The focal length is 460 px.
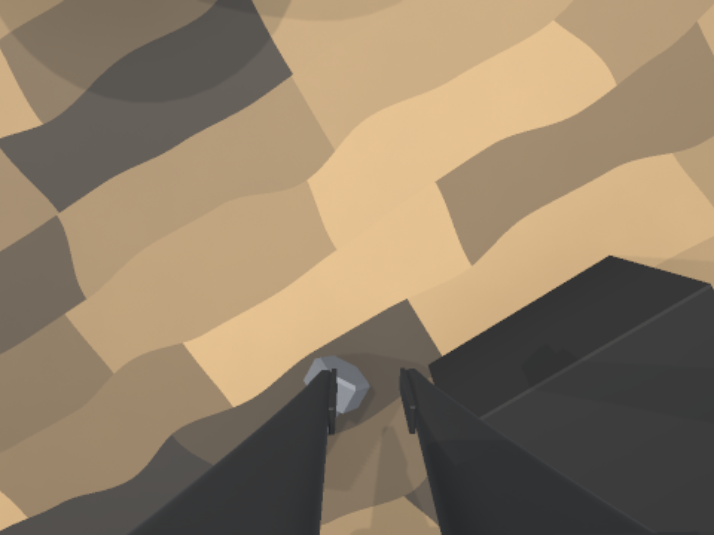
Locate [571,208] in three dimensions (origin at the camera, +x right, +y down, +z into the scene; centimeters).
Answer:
(9.9, -2.7, 21.1)

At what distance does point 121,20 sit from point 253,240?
111mm

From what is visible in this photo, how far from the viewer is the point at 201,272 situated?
0.222 metres

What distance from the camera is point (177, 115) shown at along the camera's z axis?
210 mm

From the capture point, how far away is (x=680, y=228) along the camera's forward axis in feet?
0.690

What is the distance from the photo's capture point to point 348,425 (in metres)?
0.232

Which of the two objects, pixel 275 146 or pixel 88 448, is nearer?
pixel 275 146

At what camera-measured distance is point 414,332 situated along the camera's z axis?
223mm

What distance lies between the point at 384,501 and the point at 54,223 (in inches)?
8.40

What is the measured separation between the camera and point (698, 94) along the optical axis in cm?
20.0

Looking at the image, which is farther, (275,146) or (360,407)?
(360,407)

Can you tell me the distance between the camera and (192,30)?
20.3 centimetres

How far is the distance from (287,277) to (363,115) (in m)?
0.083

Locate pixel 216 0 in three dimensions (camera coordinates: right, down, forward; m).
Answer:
(-0.061, -0.116, 0.201)

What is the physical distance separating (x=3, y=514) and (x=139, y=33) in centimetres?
25.7

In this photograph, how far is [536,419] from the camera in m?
0.158
